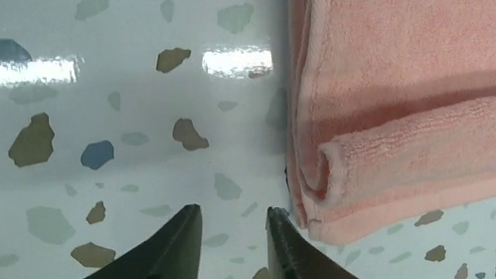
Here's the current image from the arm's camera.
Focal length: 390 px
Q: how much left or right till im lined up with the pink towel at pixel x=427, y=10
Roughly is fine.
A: 8 centimetres to the right.
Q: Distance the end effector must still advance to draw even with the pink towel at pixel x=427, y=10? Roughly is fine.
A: 7 centimetres.
